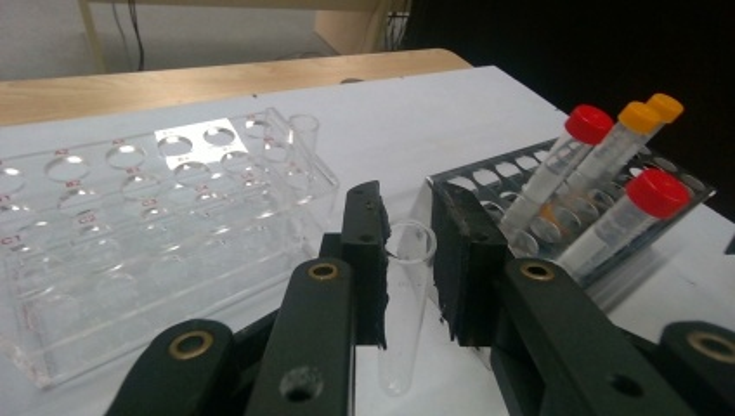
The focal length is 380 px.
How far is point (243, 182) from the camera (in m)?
0.194
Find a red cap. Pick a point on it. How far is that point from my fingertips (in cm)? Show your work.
Where the fingertips would meet: pixel (399, 232), depth ~ 11.4 cm
Red cap: pixel (657, 191), depth ~ 15.6 cm
Forward = object depth - fingertip depth = 15.6 - 11.4 = 4.2 cm
Right of the fingertips ~ 11.2 cm
Down from the fingertips ~ -1.4 cm
Distance = sqrt(forward**2 + right**2 + down**2) = sqrt(4.2**2 + 11.2**2 + (-1.4)**2) = 12.0 cm
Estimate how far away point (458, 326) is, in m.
0.086
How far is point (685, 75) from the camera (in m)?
0.821
